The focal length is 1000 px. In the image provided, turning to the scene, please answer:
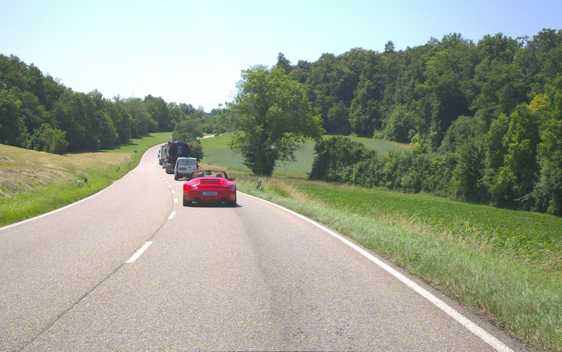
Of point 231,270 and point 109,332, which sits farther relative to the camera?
point 231,270

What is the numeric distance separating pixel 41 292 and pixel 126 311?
190 cm

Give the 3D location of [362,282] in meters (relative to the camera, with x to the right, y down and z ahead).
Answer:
(1.07, 1.40, 12.93)

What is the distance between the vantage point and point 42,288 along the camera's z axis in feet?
39.3

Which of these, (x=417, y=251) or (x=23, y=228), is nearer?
(x=417, y=251)

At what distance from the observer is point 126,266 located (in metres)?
14.6

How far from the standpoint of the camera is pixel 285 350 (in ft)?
26.7

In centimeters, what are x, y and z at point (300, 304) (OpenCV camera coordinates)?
(23, 142, 1092)

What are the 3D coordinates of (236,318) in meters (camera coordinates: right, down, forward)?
(-0.41, 1.41, 9.80)

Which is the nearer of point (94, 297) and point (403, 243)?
point (94, 297)

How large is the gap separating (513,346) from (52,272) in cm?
738

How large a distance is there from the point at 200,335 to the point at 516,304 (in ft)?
11.2

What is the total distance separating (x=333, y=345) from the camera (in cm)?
851

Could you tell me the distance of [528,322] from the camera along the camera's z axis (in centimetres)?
917

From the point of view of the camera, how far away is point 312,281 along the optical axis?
1293 centimetres

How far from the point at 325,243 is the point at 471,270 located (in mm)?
6004

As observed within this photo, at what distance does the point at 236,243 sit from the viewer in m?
18.6

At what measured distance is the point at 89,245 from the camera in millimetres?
18453

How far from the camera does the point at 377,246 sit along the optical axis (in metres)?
17.9

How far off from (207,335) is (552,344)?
293 centimetres

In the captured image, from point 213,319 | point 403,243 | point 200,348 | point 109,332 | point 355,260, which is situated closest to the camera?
point 200,348

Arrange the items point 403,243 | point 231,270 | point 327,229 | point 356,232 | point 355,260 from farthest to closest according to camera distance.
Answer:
point 327,229, point 356,232, point 403,243, point 355,260, point 231,270

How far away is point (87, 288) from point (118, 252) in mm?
4794
